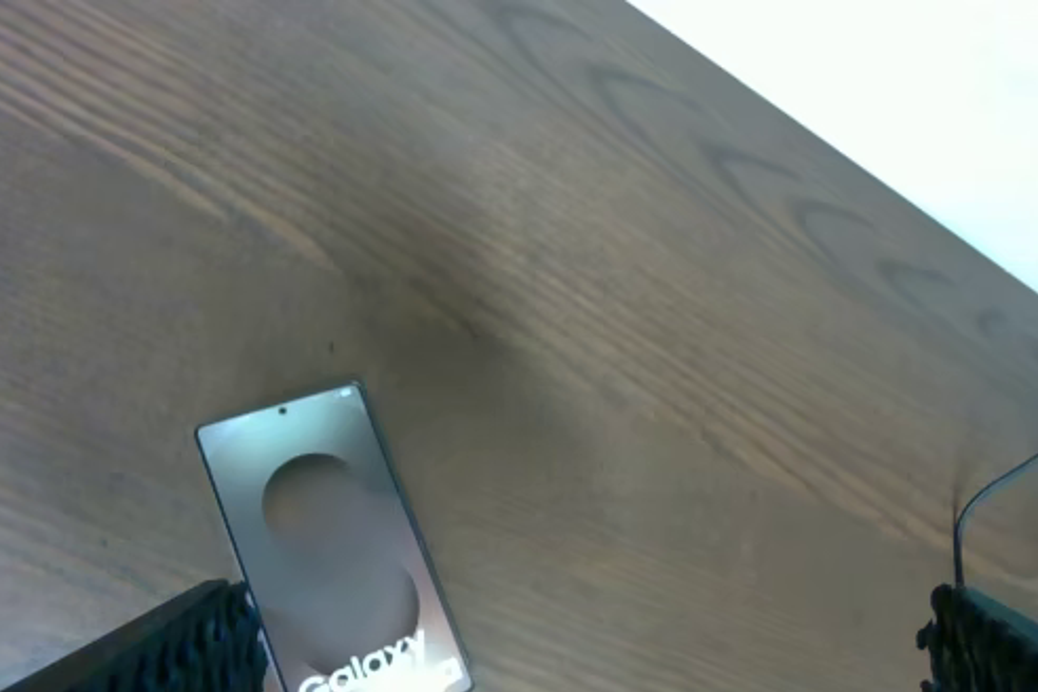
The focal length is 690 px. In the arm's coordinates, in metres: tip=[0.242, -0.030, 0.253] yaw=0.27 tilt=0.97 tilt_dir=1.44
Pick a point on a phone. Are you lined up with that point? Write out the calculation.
Phone: at (330, 547)
Spot straight below the gripper: (318, 656)
Offset right in the picture ≈ -0.002 m
Offset up in the picture ≈ 0.047 m
Picture right, in the arm's axes = (cos(yaw), sin(yaw)) = (cos(0.27), sin(0.27)) = (0.964, 0.267)
Picture up, in the arm's axes = (-sin(yaw), cos(yaw)) = (-0.267, 0.964)
Move = offset right × picture right + offset up × picture up = -0.002 × (0.964, 0.267) + 0.047 × (-0.267, 0.964) = (-0.014, 0.045) m
Goal = tip + move = (0.242, -0.030) + (-0.014, 0.045) = (0.228, 0.015) m
Distance to move = √((-0.014)² + 0.045²) = 0.047 m
Lined up (within 0.02 m)? 0.047 ≥ 0.02, so no
